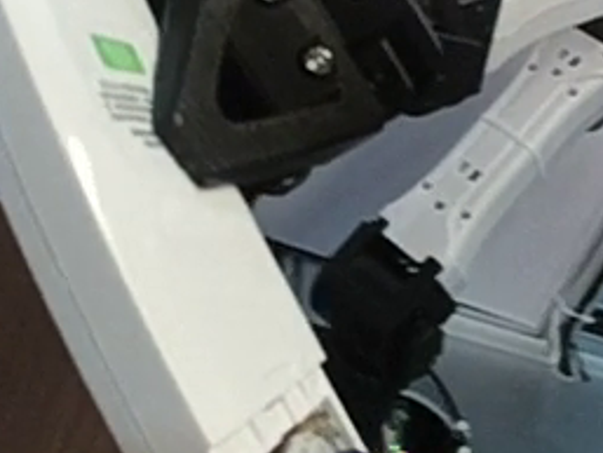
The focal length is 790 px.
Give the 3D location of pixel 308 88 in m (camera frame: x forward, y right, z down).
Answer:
(0.187, 0.001, -0.033)

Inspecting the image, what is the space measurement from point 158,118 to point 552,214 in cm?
65.2

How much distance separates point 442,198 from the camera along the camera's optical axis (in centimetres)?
48.6

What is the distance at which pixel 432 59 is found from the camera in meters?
0.210

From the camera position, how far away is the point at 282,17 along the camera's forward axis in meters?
0.180

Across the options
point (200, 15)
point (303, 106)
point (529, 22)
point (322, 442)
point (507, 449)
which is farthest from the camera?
point (507, 449)

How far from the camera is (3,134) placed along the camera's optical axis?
0.362 ft

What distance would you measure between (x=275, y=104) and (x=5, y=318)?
418 mm

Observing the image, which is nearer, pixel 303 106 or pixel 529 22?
pixel 303 106

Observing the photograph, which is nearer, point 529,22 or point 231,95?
point 231,95

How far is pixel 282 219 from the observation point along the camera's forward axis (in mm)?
735

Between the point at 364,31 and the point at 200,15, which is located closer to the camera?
the point at 200,15

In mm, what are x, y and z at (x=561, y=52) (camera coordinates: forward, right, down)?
(476, 164, -112)

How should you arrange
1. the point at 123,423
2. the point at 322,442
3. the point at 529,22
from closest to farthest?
the point at 123,423, the point at 322,442, the point at 529,22

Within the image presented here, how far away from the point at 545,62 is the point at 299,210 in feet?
1.017

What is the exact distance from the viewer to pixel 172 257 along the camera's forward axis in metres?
0.119

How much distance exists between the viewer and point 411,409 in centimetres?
61.1

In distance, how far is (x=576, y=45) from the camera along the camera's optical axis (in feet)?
1.552

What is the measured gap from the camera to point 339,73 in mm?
187

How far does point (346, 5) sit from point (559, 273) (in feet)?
2.045

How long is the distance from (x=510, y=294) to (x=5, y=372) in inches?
19.38

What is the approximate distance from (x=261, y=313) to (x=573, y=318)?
0.691 meters

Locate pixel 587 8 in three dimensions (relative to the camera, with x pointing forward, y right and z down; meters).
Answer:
(0.413, 0.159, -0.124)
